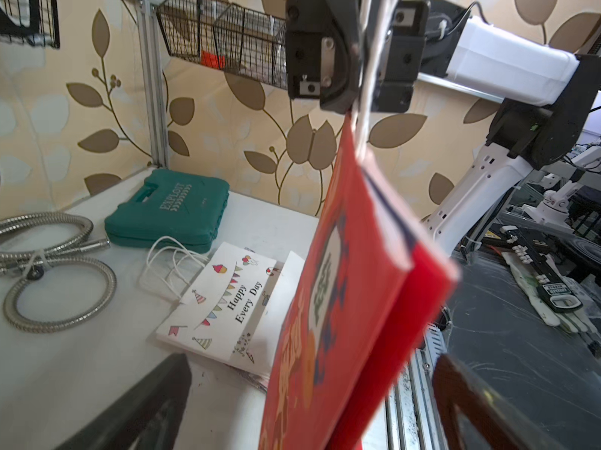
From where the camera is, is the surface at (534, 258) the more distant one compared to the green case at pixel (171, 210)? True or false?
true
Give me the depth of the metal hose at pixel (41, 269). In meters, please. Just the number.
0.428
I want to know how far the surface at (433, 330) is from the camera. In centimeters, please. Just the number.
49.9
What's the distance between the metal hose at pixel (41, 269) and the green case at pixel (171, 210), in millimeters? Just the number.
210
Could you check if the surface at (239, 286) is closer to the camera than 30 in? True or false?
true
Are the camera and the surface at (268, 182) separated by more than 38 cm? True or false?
true
